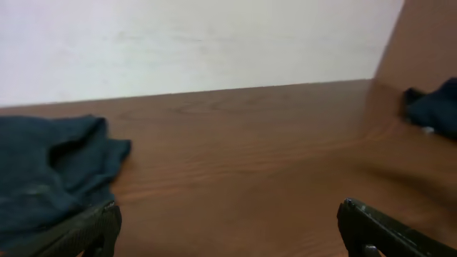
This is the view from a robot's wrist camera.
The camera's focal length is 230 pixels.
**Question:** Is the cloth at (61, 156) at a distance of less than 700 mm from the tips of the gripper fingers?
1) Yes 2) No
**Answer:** 1)

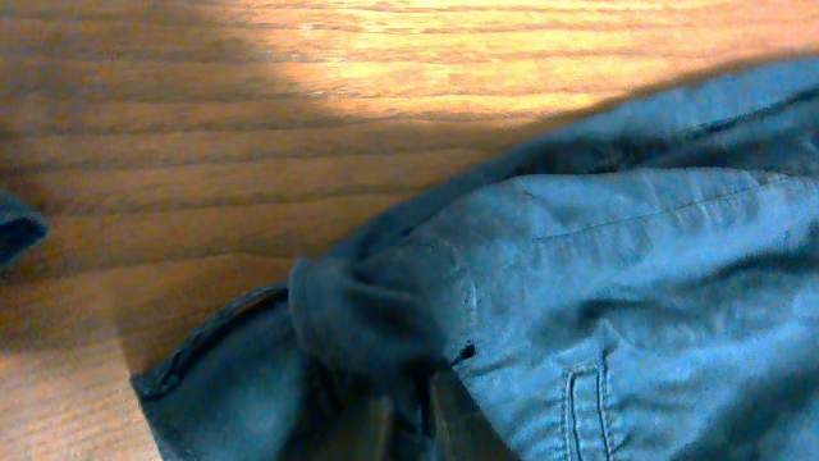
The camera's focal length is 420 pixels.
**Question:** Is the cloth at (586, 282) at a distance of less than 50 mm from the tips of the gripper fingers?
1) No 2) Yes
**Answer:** 1)

